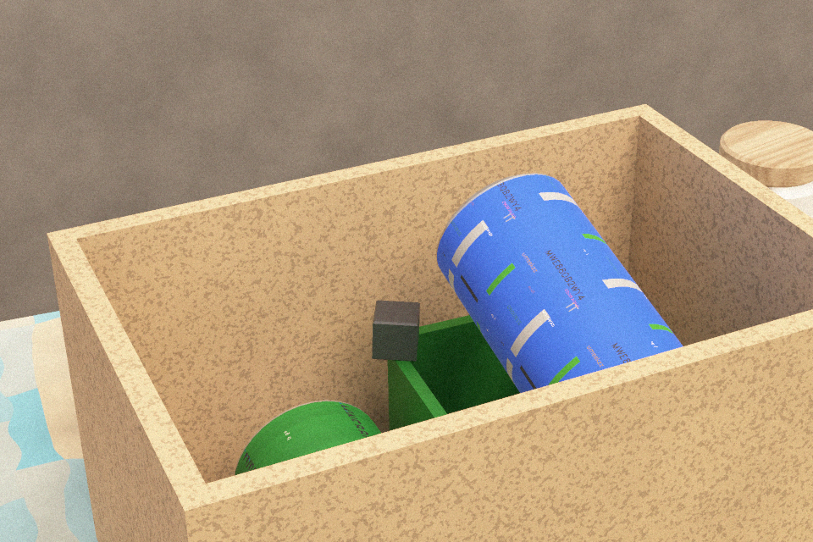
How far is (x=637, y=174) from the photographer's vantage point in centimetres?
72.6

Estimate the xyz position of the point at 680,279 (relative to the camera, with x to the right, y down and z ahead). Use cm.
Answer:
(13.4, 0.4, 71.1)

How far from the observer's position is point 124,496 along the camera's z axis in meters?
0.58

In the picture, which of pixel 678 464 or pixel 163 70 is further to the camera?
pixel 163 70

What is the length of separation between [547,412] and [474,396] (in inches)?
8.34

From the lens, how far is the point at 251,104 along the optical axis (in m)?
1.19

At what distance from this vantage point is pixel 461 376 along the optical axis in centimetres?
71.1

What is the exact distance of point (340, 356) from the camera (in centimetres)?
70.4

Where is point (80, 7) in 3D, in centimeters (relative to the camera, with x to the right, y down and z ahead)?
(-24.8, -20.0, 110.0)

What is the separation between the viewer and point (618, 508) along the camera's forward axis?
1.804ft

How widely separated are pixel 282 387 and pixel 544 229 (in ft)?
0.55

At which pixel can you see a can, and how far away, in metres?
[545, 284], 0.588 metres

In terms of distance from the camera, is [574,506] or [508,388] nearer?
[574,506]

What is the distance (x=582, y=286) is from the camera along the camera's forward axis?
58.5 centimetres

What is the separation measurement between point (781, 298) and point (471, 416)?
19.9 cm

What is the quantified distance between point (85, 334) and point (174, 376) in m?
0.10

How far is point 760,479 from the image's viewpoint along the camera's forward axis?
578 mm

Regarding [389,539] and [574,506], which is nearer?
[389,539]
